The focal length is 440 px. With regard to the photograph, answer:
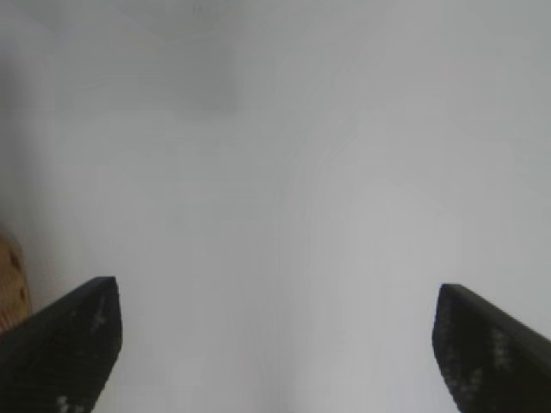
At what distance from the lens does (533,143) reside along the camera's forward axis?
303 mm

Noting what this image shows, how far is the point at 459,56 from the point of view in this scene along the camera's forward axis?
0.932 feet

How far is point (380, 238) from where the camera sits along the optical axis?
30.2cm

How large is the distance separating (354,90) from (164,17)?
0.410 feet

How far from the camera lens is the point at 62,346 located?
0.300 ft

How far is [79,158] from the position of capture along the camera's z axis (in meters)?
0.276

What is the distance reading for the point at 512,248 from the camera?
0.313 meters

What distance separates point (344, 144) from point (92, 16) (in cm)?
17.2

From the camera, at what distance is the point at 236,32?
0.271m

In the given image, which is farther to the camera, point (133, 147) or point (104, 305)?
point (133, 147)

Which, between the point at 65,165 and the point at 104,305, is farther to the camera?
the point at 65,165

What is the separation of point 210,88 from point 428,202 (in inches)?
6.42

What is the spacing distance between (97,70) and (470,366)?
9.98 inches

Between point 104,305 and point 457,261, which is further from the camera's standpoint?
point 457,261

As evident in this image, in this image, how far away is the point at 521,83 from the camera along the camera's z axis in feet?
0.971

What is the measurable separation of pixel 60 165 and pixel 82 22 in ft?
0.285

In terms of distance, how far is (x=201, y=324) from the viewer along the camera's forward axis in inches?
11.90

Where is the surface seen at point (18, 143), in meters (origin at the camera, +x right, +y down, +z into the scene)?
(-0.158, -0.033, 0.272)

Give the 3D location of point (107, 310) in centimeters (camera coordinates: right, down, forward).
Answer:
(-4.3, 2.8, 11.1)

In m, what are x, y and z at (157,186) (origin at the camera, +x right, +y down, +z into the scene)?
(-0.077, -0.007, 0.282)

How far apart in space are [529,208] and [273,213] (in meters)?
0.178
